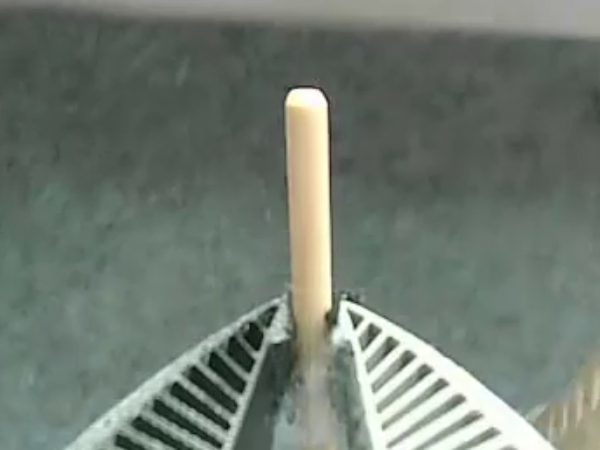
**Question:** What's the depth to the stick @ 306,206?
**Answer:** 0.132 metres or so.

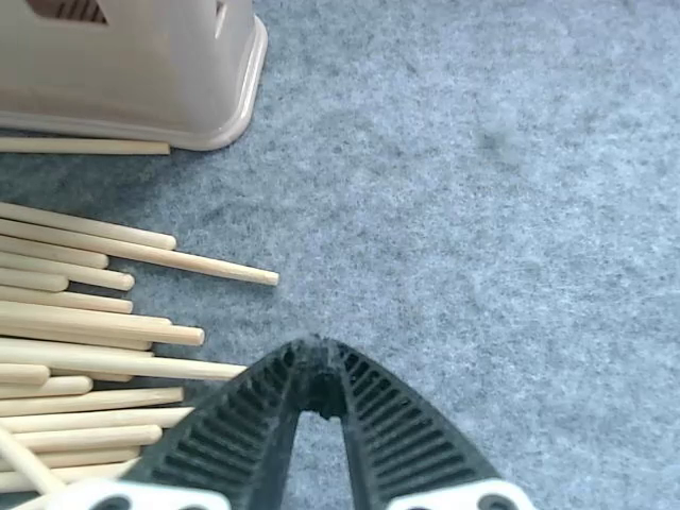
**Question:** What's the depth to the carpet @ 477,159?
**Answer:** 0.189 metres or so.

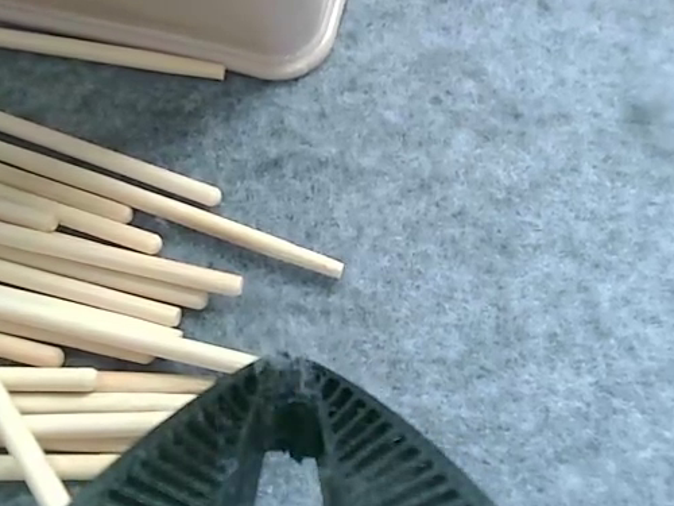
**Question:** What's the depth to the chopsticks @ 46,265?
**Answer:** 0.156 metres or so.

